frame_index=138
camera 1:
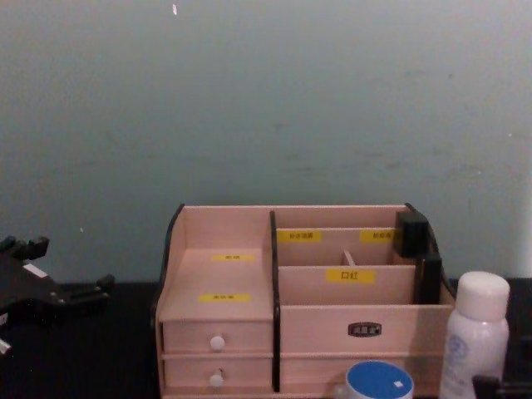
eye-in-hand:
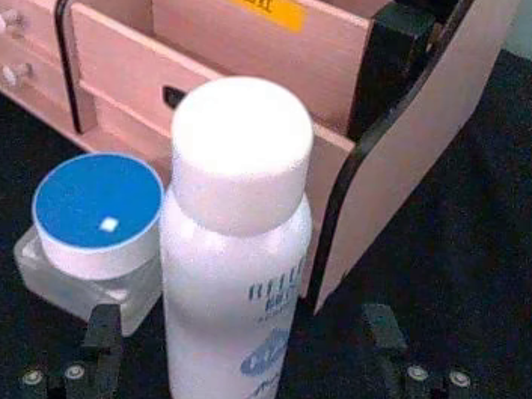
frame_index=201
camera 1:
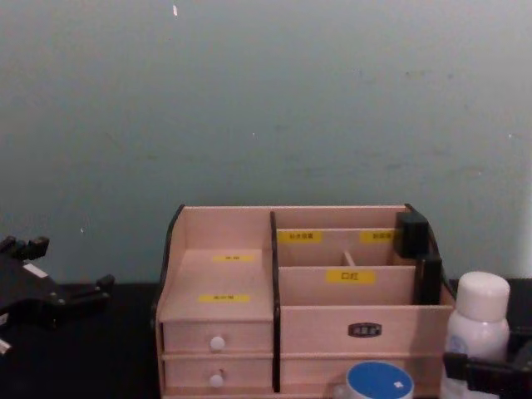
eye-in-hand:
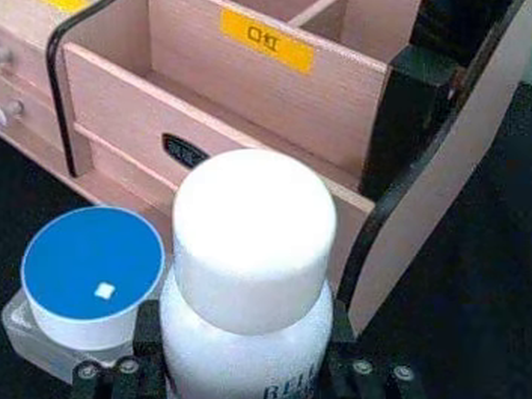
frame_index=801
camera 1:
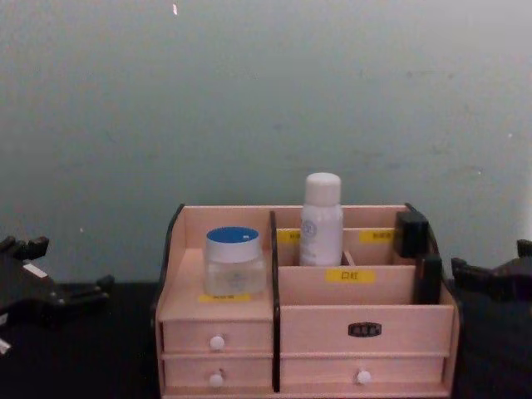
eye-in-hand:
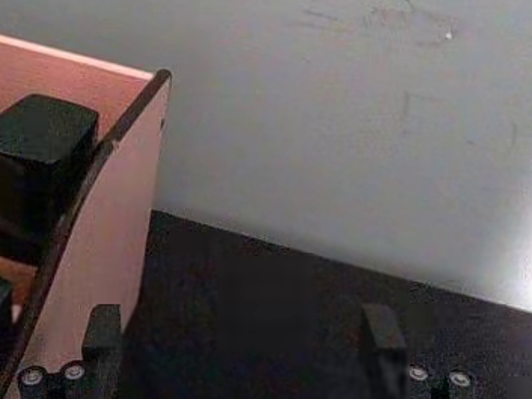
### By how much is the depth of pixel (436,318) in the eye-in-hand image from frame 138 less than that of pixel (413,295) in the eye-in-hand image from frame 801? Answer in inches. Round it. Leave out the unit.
4

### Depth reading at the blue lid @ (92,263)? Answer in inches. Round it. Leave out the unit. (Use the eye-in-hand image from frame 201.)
9

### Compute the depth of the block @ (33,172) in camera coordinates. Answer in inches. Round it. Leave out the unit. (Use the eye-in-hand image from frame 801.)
6

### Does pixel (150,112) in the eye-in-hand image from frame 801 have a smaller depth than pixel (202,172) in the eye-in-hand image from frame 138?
No

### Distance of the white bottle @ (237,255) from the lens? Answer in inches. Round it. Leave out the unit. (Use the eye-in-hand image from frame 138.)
6

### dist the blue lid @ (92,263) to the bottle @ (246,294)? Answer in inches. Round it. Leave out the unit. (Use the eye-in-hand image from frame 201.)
5

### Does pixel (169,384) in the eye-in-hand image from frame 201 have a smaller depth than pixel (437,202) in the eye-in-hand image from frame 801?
Yes

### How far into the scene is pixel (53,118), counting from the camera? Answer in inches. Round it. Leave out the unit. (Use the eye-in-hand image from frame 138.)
13

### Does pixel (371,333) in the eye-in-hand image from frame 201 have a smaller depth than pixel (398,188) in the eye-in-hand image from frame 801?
Yes

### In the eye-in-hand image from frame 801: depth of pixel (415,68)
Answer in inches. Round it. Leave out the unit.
13

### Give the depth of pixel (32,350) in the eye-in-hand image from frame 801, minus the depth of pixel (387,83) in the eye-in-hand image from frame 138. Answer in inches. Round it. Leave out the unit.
-3

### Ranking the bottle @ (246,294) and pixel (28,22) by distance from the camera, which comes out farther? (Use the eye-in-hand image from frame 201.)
pixel (28,22)

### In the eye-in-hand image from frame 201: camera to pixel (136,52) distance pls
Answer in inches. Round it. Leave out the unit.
12

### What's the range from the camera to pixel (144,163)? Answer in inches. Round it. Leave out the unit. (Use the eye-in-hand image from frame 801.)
10

